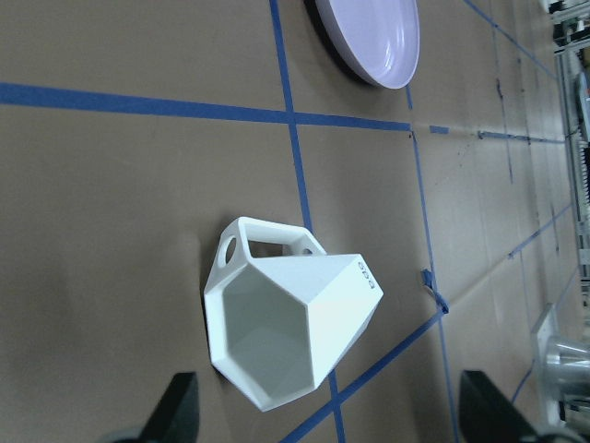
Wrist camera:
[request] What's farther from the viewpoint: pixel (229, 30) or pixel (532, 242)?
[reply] Of pixel (229, 30) and pixel (532, 242), the one sitting further away is pixel (532, 242).
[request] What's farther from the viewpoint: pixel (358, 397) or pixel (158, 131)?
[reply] Of pixel (358, 397) and pixel (158, 131), the one sitting further away is pixel (358, 397).
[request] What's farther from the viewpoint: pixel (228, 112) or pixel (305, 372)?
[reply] Of pixel (228, 112) and pixel (305, 372), the one sitting further away is pixel (228, 112).
